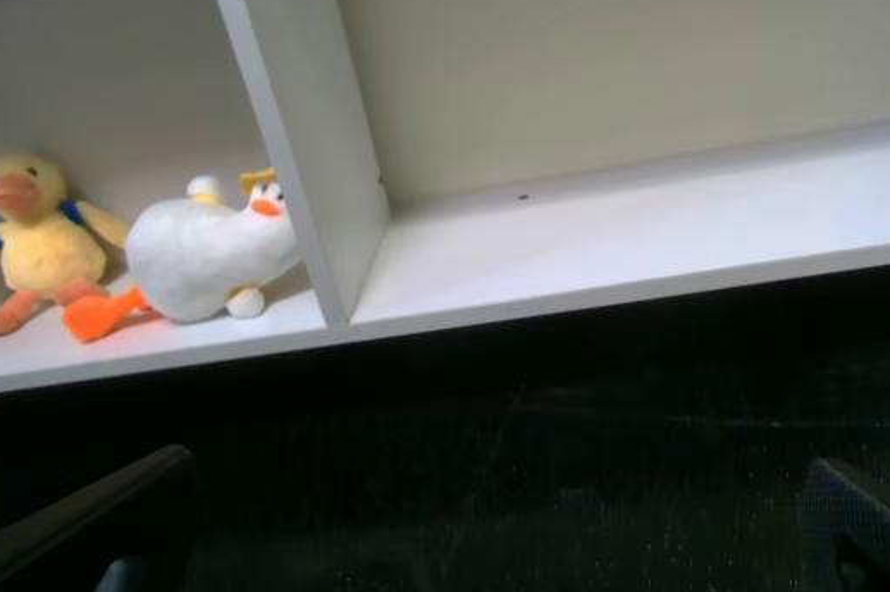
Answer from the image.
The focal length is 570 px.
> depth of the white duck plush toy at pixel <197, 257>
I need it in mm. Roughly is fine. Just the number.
328
